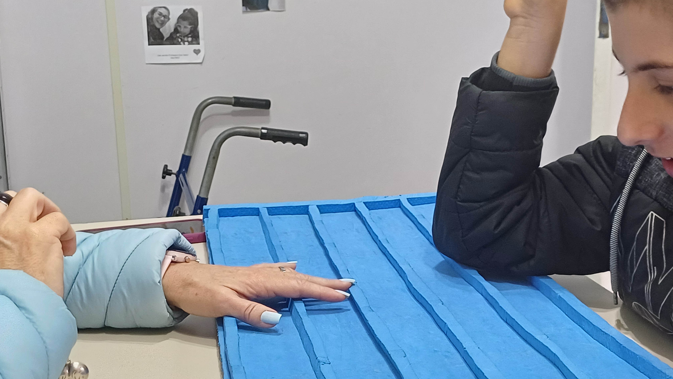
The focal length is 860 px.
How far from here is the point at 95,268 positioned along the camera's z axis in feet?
3.38

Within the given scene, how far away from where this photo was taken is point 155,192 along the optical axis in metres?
2.75

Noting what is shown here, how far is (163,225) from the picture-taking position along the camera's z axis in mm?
1447

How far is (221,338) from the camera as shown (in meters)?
0.93

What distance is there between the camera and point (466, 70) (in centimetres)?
288

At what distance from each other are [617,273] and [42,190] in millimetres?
2032

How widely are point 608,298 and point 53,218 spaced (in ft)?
2.28

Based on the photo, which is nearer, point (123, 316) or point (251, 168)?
point (123, 316)

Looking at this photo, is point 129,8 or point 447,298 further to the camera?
point 129,8

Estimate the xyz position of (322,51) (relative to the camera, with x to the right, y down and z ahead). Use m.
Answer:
(-0.04, -0.44, 2.76)

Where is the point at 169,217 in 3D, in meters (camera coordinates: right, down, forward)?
(-0.37, 0.06, 1.98)

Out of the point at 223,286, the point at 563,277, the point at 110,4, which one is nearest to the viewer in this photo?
the point at 223,286

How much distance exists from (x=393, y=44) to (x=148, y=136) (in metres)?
0.83

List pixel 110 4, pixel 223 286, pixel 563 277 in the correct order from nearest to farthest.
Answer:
pixel 223 286
pixel 563 277
pixel 110 4

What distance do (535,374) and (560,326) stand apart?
148mm

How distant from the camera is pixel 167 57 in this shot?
2.66m

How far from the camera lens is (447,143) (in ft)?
6.16

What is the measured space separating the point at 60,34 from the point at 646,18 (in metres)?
2.04

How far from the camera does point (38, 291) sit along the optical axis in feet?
2.50

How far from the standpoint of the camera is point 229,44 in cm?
269

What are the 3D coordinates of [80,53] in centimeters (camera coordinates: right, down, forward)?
(-75, -40, 261)

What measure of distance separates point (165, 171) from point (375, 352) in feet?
6.00
